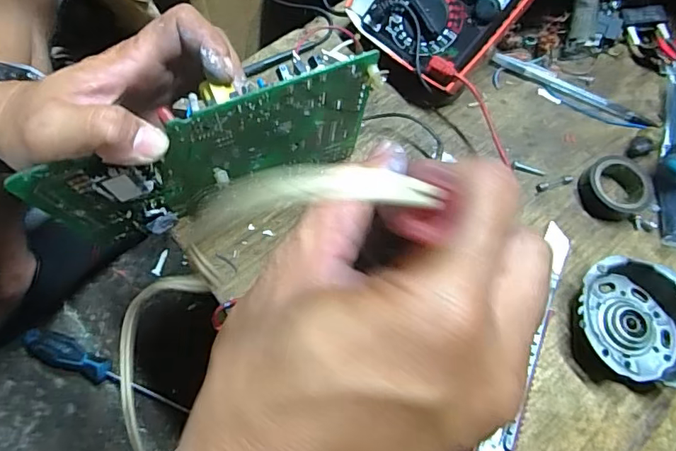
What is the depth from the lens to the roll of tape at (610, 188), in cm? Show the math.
Opposite edges: (576, 188), (653, 188)
True size parallel to the image plane ≈ 6.2 cm
Size in pixels = 653 - 576 = 77 px
Focal length ≈ 500 px
Depth = focal length · true size / size in pixels = 500 · 6.2 / 77 = 40.3 cm
